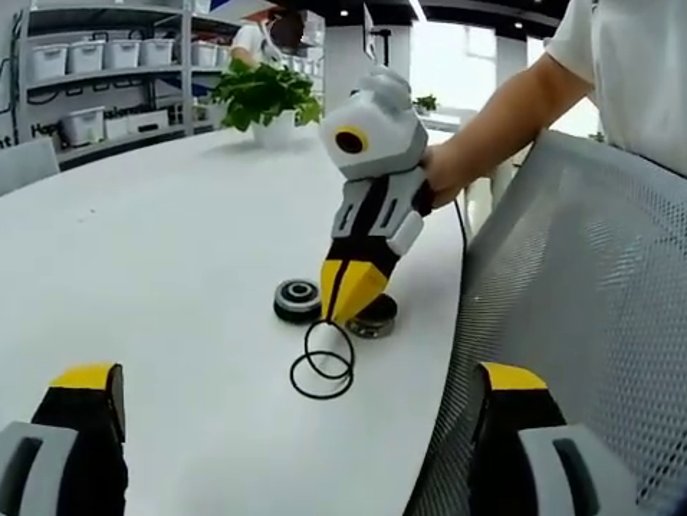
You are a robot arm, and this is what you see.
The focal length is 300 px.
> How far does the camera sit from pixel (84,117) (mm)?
1385 millimeters
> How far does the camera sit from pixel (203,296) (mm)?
270 millimeters
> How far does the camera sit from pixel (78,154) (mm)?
1389 millimeters
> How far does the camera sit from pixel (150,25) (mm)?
1659 millimeters
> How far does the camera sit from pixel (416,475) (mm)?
141 millimeters
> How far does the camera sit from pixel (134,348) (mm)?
199 millimeters
